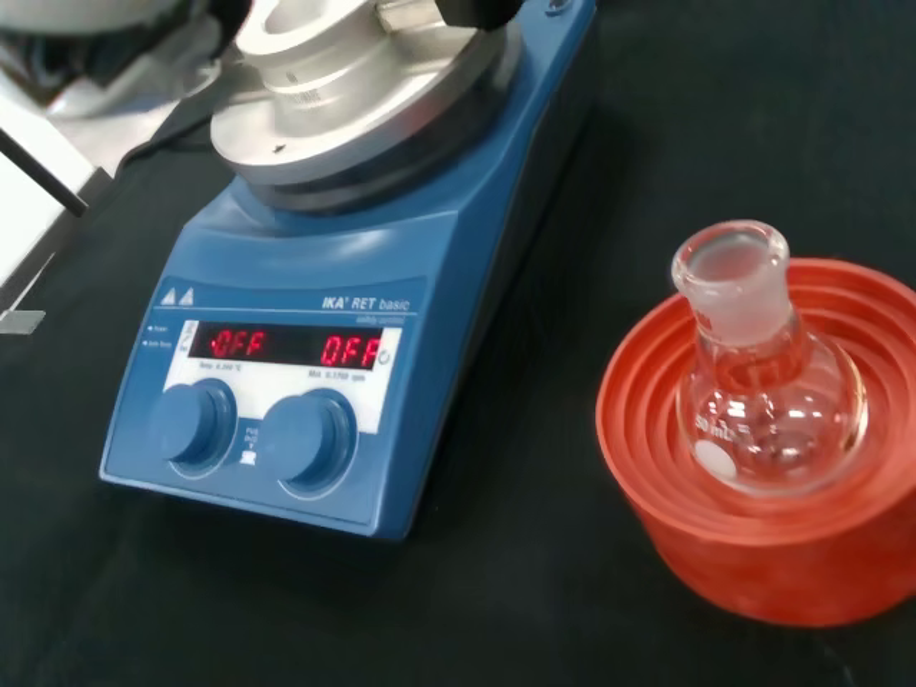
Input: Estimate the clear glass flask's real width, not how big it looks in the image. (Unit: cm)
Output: Best guess: 4.1 centimetres.
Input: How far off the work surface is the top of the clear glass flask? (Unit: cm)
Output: It reaches 9.6 centimetres.
